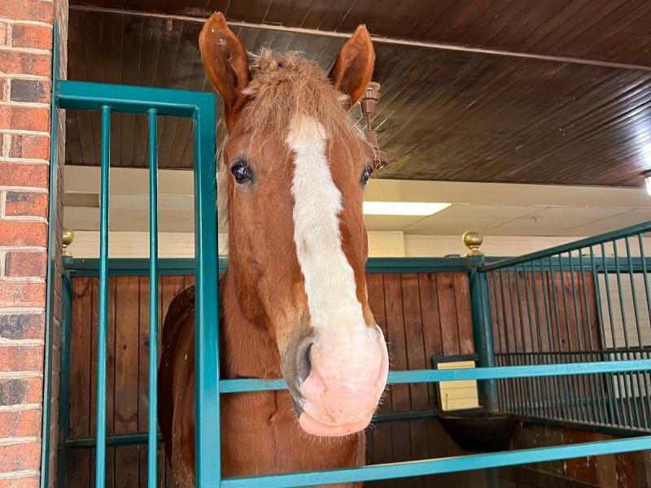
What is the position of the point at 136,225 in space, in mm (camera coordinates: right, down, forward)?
(-2613, -253, 7160)

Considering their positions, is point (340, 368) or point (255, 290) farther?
point (255, 290)

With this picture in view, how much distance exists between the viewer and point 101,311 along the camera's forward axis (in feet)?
3.53

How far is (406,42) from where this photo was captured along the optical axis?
3.13 metres

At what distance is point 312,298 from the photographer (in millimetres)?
894

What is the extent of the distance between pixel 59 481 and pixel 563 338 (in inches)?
125

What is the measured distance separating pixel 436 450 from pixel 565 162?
384cm

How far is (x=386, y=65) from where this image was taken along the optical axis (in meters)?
3.42

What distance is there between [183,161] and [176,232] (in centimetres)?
269

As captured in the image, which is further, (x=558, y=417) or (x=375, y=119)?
(x=375, y=119)

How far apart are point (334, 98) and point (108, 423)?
2.41 metres

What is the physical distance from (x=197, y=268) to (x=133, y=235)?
6.87 metres

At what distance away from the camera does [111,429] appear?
111 inches

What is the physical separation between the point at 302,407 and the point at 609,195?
7.09 m

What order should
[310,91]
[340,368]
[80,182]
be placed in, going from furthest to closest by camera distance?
1. [80,182]
2. [310,91]
3. [340,368]

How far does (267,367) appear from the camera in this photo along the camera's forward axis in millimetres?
1287

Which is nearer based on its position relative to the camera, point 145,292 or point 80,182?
point 145,292

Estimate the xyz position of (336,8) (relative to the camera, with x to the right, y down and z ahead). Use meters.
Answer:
(0.06, -1.24, 2.74)

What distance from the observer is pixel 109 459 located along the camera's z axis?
9.27 feet

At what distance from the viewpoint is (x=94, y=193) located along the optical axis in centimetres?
550

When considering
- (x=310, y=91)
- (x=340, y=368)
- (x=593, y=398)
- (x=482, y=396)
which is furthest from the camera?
(x=482, y=396)

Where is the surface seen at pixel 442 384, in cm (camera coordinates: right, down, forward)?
(76, 91, 335)

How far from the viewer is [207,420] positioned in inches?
42.3
